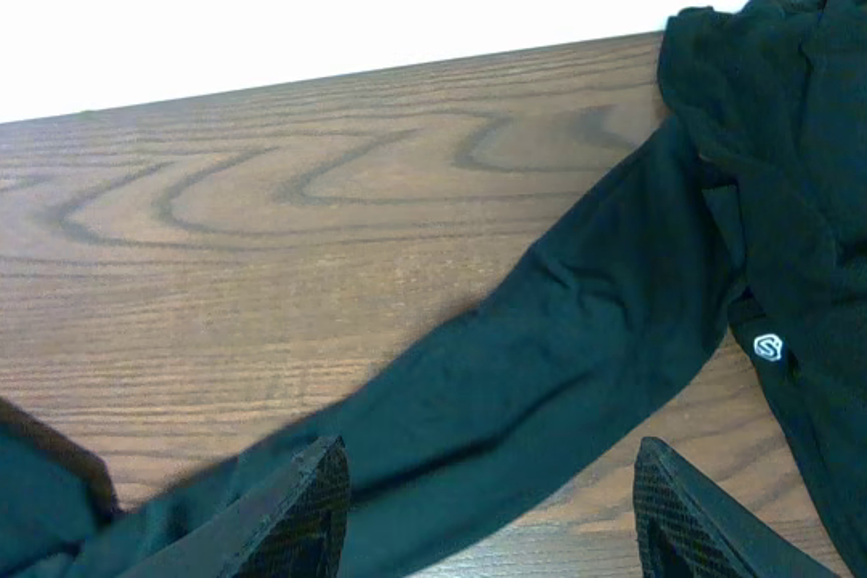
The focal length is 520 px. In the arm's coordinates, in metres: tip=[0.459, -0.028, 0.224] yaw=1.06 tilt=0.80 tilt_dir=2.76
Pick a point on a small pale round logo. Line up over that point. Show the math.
Small pale round logo: pixel (769, 344)
Going straight down, the gripper lands at: (545, 481)
Gap right in the image ~ 0.134 m
Gap up in the image ~ 0.075 m
Image right, in the arm's axes = (cos(yaw), sin(yaw)) = (cos(1.06), sin(1.06)) = (0.489, 0.872)
Image up, in the arm's axes = (-sin(yaw), cos(yaw)) = (-0.872, 0.489)
Move = gap right * image right + gap up * image up = 0.134 * (0.489, 0.872) + 0.075 * (-0.872, 0.489) = (0.000, 0.154) m
Goal = tip + move = (0.459, -0.028) + (0.000, 0.154) = (0.459, 0.126) m
Length of the move = sqrt(0.000**2 + 0.154**2) = 0.154 m
Lined up already (within 0.02 m)? 0.154 >= 0.02, so no
